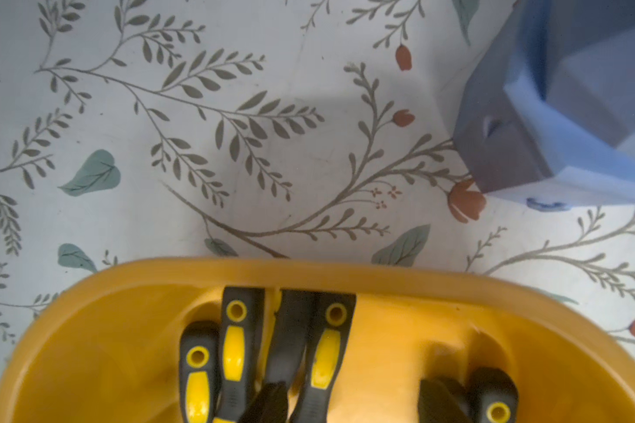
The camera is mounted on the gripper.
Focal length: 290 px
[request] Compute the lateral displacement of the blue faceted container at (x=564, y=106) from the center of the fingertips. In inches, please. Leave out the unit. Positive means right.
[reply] 1.8
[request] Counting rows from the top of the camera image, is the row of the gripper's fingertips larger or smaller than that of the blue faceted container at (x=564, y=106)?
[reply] larger
